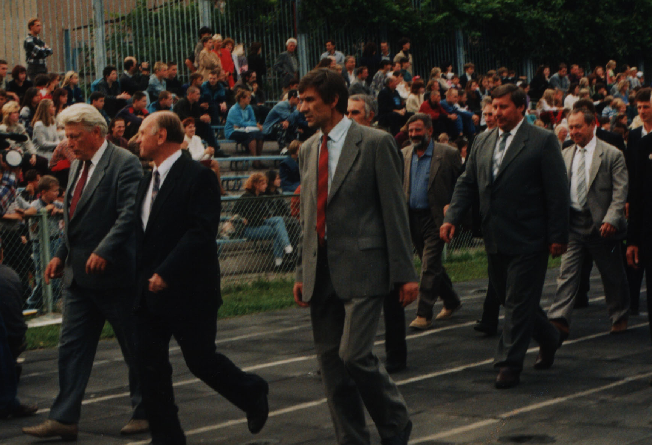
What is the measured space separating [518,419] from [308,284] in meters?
1.84

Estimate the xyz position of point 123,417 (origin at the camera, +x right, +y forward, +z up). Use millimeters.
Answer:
(-1391, 7879, -1340)

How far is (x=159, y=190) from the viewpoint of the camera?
674cm

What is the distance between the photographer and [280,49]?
24.0 metres

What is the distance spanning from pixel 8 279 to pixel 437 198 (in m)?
4.20

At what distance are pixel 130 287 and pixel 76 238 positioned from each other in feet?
1.53

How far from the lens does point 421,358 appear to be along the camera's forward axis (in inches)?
377

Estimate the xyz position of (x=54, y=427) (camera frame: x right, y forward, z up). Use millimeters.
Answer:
(-1683, 7117, -1271)

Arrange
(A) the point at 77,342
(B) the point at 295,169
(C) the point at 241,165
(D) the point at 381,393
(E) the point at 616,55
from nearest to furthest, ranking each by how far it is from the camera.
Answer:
1. (D) the point at 381,393
2. (A) the point at 77,342
3. (B) the point at 295,169
4. (C) the point at 241,165
5. (E) the point at 616,55

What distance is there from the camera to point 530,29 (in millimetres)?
30225

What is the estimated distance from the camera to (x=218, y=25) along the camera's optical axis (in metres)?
22.5

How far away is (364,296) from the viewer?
236 inches

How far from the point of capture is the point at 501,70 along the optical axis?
25.1 m

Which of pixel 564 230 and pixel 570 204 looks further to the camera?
pixel 570 204

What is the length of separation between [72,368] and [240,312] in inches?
225

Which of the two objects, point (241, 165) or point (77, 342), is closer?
point (77, 342)

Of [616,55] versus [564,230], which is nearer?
[564,230]

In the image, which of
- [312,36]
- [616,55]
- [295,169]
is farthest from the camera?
[616,55]

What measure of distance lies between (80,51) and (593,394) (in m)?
14.5

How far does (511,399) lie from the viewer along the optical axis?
7.82m

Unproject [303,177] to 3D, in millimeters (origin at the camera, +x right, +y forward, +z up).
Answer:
(-126, 6417, 248)

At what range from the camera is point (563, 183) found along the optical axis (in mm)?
8243

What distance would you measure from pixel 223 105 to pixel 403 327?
38.4 ft
